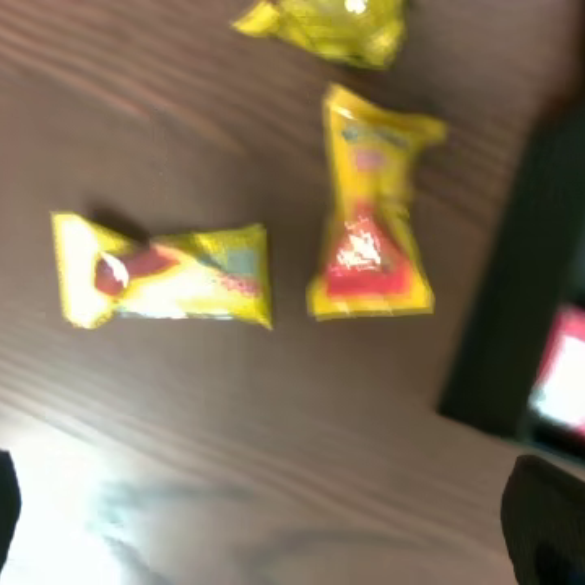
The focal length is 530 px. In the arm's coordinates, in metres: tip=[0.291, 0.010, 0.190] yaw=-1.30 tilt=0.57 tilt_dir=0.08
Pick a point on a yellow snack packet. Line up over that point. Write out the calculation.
Yellow snack packet: pixel (190, 275)
Going straight down, the gripper lands at: (209, 390)
Offset right in the picture: about -0.012 m
Offset up in the picture: about 0.059 m
Picture right, in the arm's axes = (cos(yaw), sin(yaw)) = (cos(-1.30), sin(-1.30)) = (0.267, -0.964)
Picture up, in the arm's axes = (-sin(yaw), cos(yaw)) = (0.964, 0.267)
Move = offset right * picture right + offset up * picture up = -0.012 * (0.267, -0.964) + 0.059 * (0.964, 0.267) = (0.054, 0.027) m
Target = tip + move = (0.291, 0.010) + (0.054, 0.027) = (0.345, 0.037) m
Distance to move = sqrt(0.054^2 + 0.027^2) = 0.060 m
Lined up before the move (within 0.02 m)? 0.060 >= 0.02, so no
